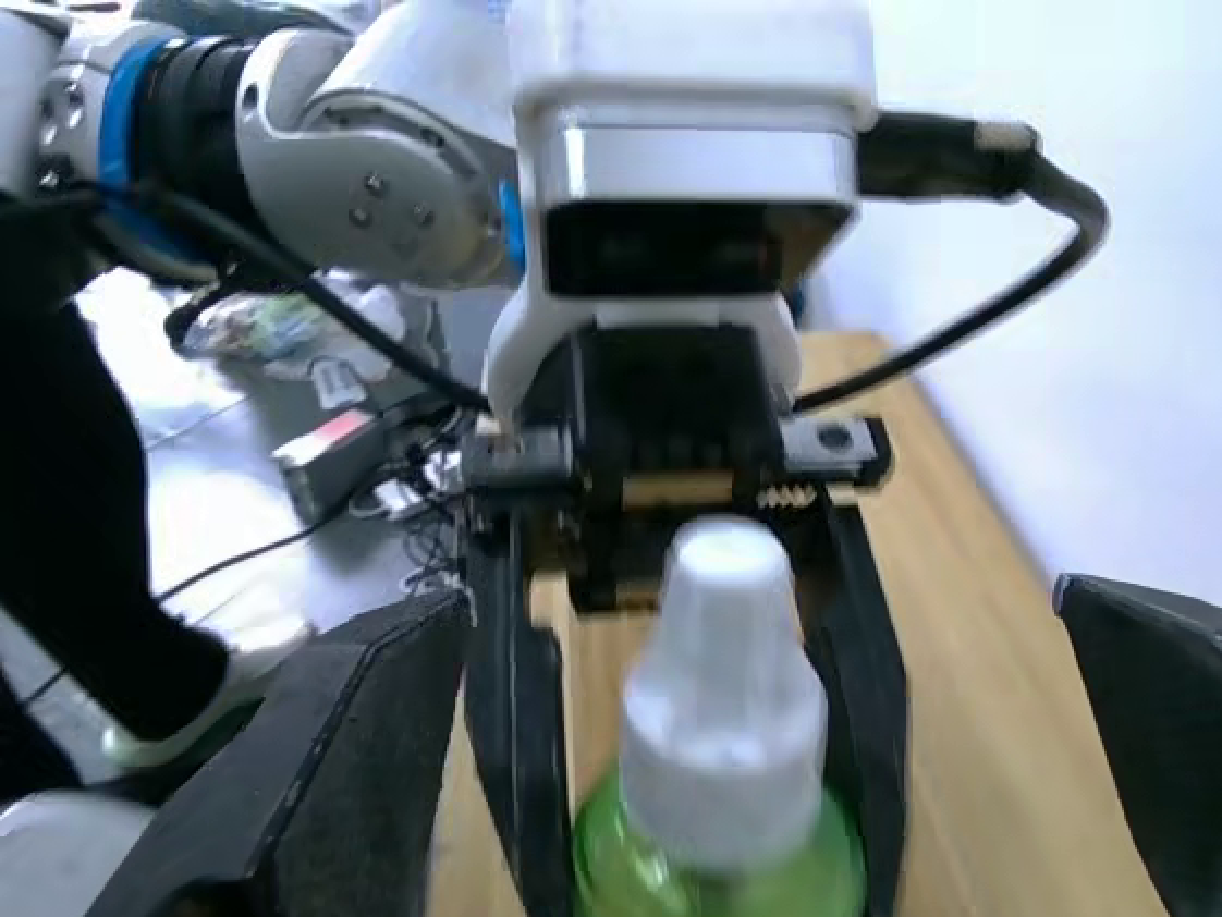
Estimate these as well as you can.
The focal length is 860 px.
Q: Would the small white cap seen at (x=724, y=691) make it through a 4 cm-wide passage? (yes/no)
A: yes
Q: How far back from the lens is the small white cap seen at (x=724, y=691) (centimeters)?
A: about 9.5 cm
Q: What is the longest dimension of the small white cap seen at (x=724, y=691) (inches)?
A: about 1.7 in
